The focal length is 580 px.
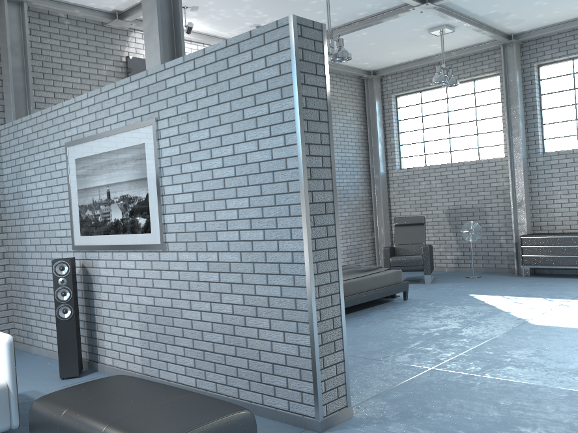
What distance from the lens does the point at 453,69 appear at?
10542mm

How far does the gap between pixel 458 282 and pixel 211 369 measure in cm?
613

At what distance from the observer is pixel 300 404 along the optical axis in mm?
3559

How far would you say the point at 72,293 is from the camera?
505 cm

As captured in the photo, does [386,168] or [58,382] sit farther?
[386,168]

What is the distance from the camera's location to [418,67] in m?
11.0

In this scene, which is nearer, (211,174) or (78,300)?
(211,174)

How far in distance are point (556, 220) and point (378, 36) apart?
417cm

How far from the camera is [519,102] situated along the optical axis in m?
9.47

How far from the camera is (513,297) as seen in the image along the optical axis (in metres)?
7.58

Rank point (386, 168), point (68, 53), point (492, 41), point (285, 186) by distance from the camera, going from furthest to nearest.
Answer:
point (386, 168) > point (492, 41) > point (68, 53) > point (285, 186)

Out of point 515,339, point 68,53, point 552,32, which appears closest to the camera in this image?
point 515,339

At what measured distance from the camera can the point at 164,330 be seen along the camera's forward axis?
4515mm

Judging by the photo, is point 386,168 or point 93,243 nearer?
point 93,243

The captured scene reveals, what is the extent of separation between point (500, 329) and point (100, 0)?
587 centimetres

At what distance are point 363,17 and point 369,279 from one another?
3.71 metres

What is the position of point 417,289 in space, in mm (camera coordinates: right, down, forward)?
(1970, 1120, 8847)

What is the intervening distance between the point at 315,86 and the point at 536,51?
7.40 metres

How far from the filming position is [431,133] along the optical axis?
11.1m

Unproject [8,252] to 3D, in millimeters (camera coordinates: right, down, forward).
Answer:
(-3155, 410, 6528)

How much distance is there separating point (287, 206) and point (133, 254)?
1791mm

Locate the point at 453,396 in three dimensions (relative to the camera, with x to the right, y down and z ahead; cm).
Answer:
(112, 122, 392)

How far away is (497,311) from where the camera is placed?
22.0ft
